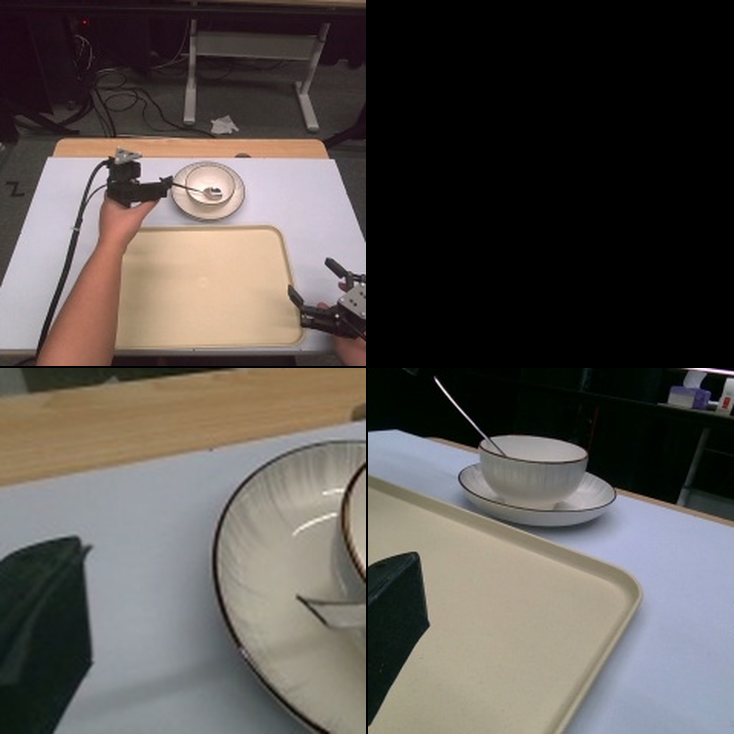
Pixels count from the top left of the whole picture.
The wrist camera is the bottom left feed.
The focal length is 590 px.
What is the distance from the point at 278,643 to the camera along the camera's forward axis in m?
0.245

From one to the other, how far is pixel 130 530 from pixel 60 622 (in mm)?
210

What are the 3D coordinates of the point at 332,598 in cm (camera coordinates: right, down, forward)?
(6.9, 2.2, 26.4)

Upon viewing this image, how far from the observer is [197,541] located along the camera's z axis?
291mm

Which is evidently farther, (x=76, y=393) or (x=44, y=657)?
(x=76, y=393)

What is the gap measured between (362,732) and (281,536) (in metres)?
0.106

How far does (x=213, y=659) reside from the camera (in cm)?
25.0

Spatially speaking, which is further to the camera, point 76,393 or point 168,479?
point 76,393

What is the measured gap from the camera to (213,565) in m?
0.240

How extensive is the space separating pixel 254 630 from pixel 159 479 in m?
0.112

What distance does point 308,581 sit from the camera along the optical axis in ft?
0.885

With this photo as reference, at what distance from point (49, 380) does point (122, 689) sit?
134.0 centimetres

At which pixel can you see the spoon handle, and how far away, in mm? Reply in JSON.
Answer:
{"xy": [335, 614], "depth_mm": 197}

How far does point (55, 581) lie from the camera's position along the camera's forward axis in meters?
0.083

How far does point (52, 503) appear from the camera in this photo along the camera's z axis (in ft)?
0.982

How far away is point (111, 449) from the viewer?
35.9cm

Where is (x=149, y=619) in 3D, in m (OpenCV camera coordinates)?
(-0.014, 0.030, 0.261)

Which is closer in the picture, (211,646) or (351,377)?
(211,646)
